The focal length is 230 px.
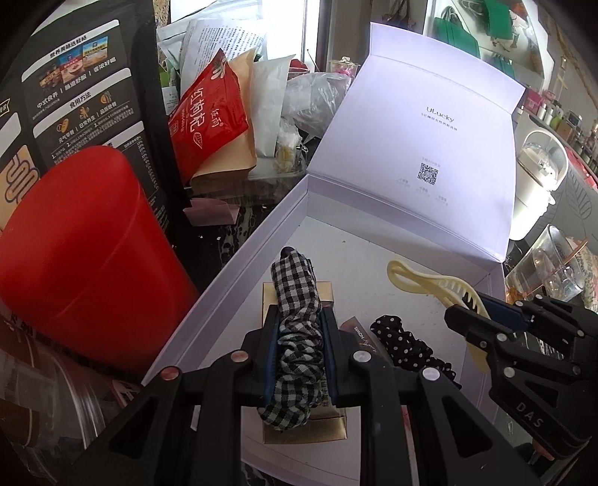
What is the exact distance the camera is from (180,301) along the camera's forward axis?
0.429 feet

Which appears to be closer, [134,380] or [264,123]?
[134,380]

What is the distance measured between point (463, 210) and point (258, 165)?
0.704 ft

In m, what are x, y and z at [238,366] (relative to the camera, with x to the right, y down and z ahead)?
(-0.022, 0.041, 0.074)

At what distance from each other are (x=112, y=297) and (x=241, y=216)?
193mm

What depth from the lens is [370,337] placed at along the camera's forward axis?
0.174 meters

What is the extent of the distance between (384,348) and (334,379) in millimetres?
108

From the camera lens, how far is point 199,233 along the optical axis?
0.239 m

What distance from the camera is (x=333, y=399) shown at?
6.5 centimetres

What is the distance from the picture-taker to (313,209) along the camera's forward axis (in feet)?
0.795

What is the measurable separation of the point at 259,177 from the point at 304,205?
56 millimetres

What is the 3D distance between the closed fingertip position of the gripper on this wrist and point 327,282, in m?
0.031

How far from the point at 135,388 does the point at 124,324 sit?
5.9cm

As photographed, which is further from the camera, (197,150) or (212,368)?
(197,150)

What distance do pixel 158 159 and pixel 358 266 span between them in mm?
212

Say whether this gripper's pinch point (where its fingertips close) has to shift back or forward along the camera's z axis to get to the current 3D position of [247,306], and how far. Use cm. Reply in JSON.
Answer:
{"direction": "forward", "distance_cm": 5.8}

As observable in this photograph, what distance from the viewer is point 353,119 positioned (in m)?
0.209

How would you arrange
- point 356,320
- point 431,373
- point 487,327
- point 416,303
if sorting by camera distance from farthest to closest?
point 416,303 > point 356,320 > point 487,327 > point 431,373

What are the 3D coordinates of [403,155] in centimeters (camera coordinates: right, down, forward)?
(10.3, -9.6, 19.4)

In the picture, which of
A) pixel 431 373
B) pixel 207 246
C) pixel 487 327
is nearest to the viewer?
pixel 431 373

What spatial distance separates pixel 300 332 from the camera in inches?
3.98

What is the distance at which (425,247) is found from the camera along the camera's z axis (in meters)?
0.205

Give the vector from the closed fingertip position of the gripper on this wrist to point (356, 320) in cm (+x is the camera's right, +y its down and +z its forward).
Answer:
(4.7, 1.8, 4.3)

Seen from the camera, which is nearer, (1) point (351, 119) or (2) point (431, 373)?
(2) point (431, 373)

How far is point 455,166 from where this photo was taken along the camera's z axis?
0.181 m

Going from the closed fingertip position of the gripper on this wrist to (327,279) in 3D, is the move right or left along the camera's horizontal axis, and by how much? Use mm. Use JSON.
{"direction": "right", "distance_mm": 28}

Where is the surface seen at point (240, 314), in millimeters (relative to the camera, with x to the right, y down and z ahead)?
(-48, 51, 184)
